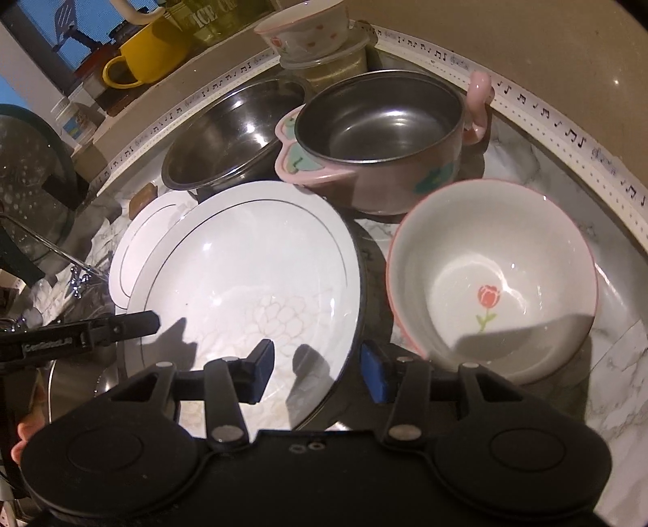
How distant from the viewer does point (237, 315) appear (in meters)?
0.201

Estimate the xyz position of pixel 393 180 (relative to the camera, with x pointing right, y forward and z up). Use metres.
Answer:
(0.047, 0.174, 0.058)

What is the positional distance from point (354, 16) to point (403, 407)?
439 millimetres

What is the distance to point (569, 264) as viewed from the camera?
11.9 centimetres

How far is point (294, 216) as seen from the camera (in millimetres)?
190

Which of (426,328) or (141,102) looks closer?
(426,328)

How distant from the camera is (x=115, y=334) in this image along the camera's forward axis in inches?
7.08

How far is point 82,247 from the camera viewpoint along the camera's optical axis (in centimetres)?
42.0

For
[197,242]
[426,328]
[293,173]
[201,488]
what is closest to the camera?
[201,488]

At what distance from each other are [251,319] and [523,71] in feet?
0.873

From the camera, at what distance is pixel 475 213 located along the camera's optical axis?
158mm

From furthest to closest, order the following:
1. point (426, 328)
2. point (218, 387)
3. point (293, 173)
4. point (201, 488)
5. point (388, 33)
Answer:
point (388, 33), point (293, 173), point (426, 328), point (218, 387), point (201, 488)

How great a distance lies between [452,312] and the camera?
178 millimetres

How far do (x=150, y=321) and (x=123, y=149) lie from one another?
12.59 inches

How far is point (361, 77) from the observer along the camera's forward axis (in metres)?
0.218

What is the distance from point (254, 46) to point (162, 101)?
150 mm

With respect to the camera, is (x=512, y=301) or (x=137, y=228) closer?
(x=512, y=301)

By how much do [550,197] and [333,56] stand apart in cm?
25.5

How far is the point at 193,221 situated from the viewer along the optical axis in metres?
0.221

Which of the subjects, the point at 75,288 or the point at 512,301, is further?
the point at 75,288

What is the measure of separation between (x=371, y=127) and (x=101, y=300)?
1.393ft

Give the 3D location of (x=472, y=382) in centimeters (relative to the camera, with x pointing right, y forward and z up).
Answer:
(4.4, 7.3, -3.0)

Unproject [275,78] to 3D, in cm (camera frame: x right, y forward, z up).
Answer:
(-5.1, 31.1, 24.0)
